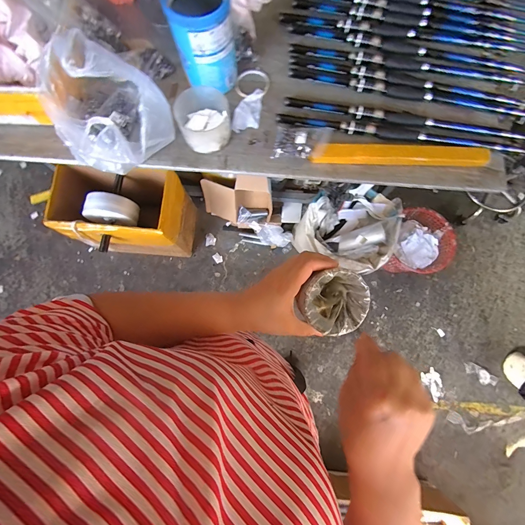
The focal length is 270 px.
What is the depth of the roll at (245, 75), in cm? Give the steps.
Edge pixels: (235, 83), (270, 83)
True size ~ 8.5 cm
Size in the image = 270 - 235 = 35 px
Depth = focal length * true size / size in the image = 270 * 8.5 / 35 = 65.6 cm
